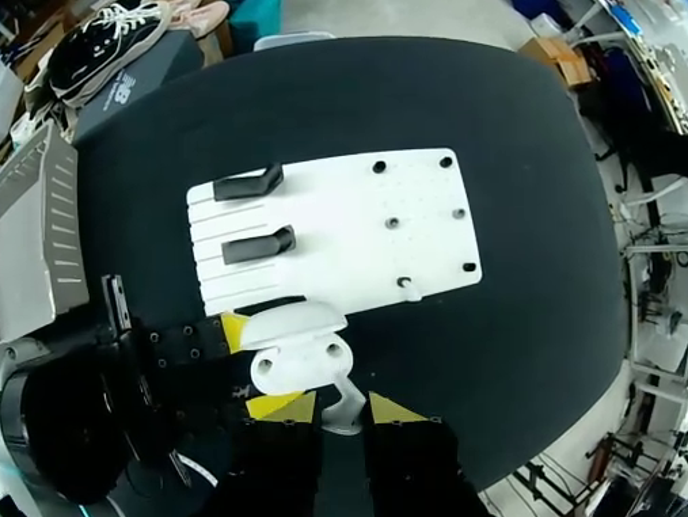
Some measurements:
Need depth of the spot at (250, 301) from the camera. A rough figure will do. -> Looks like 0.27 m.
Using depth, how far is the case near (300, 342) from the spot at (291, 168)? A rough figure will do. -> roughly 0.20 m
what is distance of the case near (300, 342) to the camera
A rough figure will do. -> 0.13 m or so.
